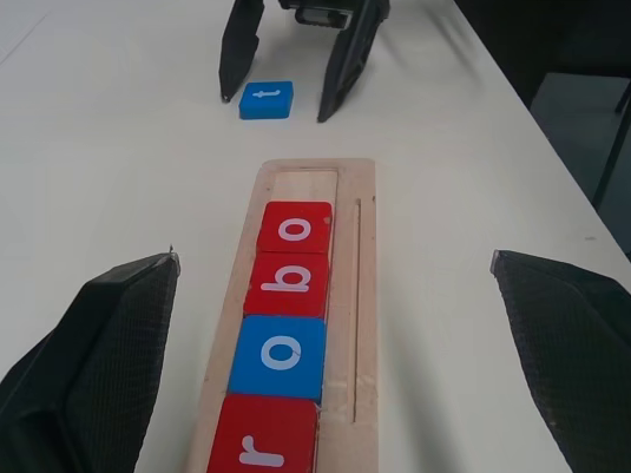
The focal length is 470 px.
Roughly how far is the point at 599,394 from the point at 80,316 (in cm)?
8.0

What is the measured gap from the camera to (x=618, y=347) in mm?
68

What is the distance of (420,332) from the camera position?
18.5 centimetres

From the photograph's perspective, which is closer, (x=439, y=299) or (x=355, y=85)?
(x=439, y=299)

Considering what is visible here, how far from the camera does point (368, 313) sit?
0.535 feet

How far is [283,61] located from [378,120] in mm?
103

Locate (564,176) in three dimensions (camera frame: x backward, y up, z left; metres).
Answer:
(-0.243, 0.031, -0.130)

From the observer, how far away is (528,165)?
9.90 inches

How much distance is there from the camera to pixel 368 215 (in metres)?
0.193

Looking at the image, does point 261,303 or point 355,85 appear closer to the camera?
point 261,303

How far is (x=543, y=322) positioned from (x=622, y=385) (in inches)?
0.79

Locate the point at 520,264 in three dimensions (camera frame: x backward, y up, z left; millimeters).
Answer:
(-95, -6, -41)

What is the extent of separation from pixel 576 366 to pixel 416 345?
10.6 cm

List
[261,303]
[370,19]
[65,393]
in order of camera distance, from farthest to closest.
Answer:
[370,19] → [261,303] → [65,393]

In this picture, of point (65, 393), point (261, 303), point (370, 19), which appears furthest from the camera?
point (370, 19)

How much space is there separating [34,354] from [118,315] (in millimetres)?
12

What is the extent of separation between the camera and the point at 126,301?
7.4 centimetres

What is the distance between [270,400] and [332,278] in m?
0.052

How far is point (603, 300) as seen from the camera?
0.245 feet

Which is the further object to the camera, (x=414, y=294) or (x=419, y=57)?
(x=419, y=57)

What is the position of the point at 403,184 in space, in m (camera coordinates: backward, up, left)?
(-0.245, 0.027, -0.046)

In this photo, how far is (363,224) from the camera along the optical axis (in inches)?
7.49

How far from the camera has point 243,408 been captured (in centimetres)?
13.6
